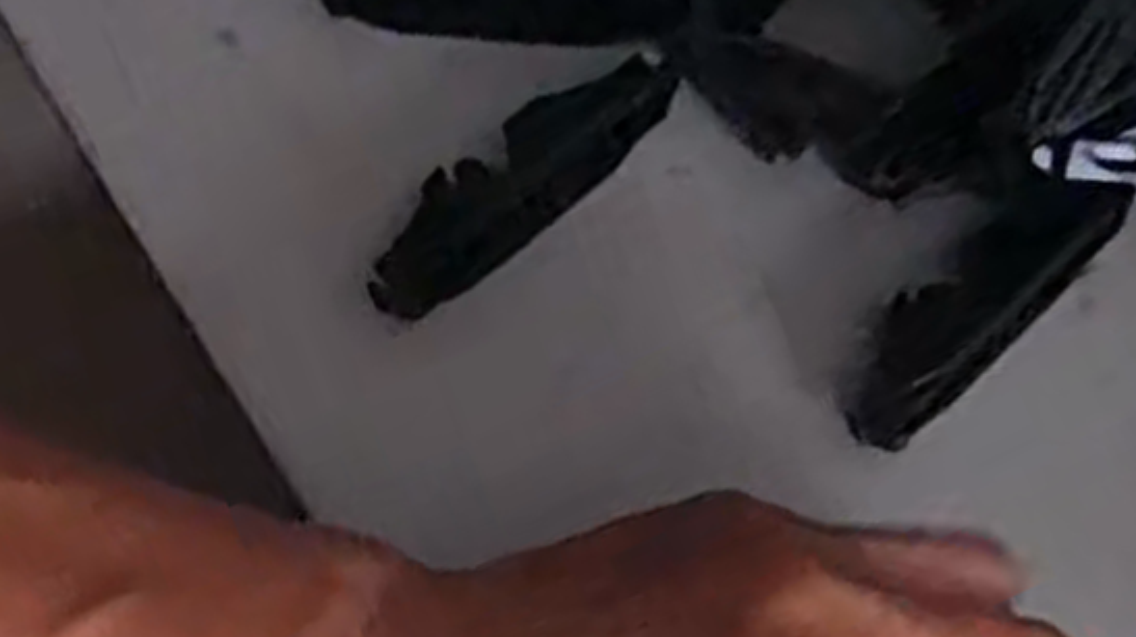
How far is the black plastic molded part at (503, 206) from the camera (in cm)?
34.2
